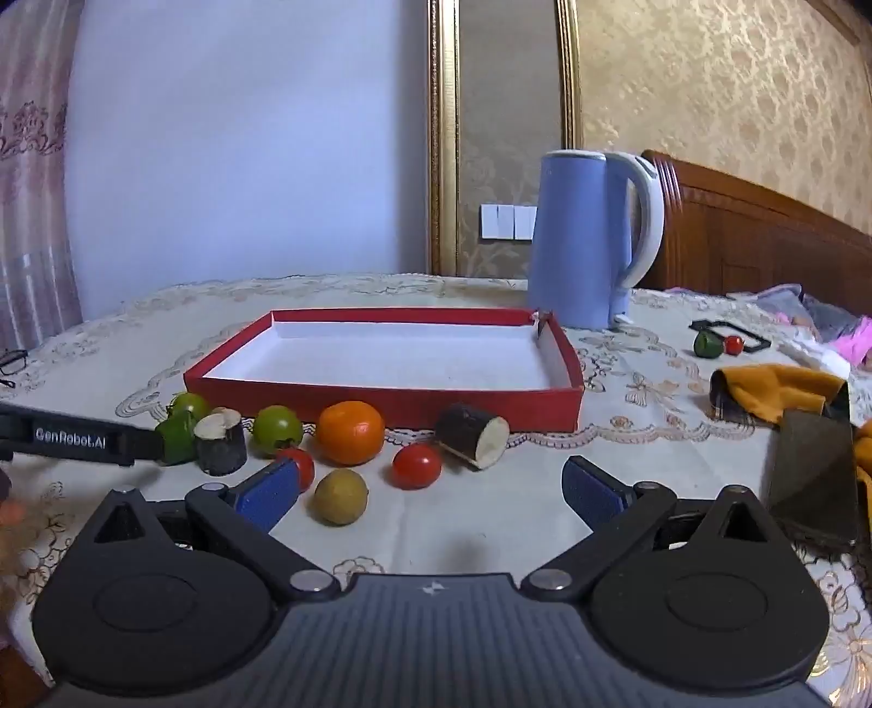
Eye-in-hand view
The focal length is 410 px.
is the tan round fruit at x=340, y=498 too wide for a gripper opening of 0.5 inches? Yes.
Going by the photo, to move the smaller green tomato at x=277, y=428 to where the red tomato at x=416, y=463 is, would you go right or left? Right.
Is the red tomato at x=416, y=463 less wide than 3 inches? Yes.
